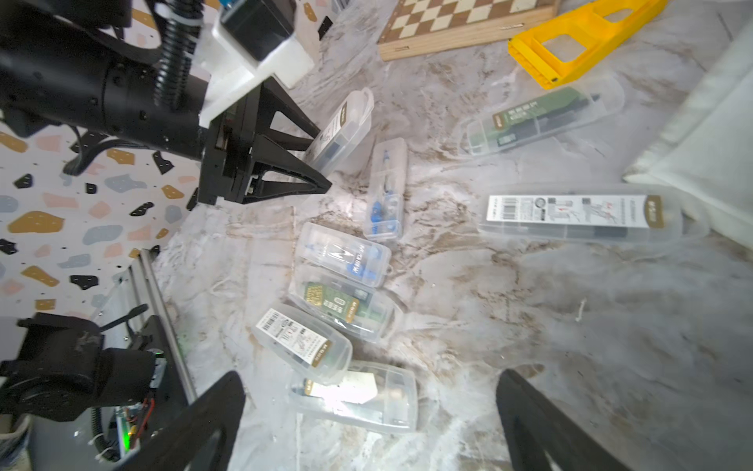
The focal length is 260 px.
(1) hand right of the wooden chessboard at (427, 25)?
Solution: no
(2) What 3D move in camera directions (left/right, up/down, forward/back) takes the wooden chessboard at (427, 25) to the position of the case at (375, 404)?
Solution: left by 7.8 cm / down by 40.5 cm / back by 16.2 cm
